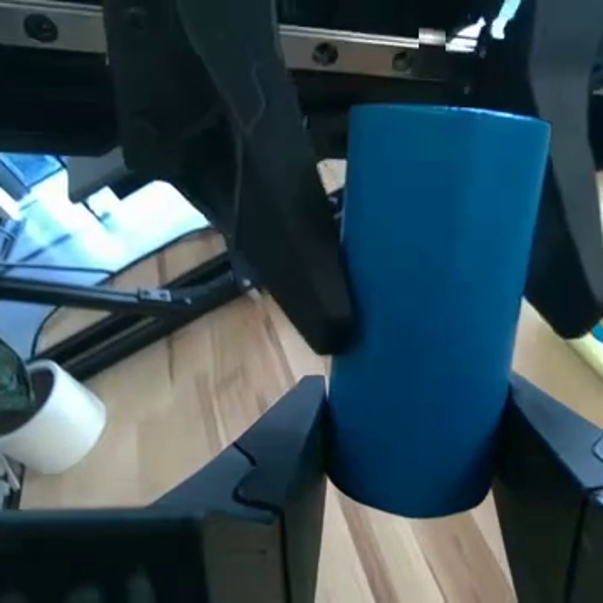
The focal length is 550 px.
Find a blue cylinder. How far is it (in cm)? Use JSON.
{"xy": [444, 173], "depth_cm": 7.4}
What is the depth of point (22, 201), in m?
3.28
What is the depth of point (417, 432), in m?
0.08
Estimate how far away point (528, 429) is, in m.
0.08
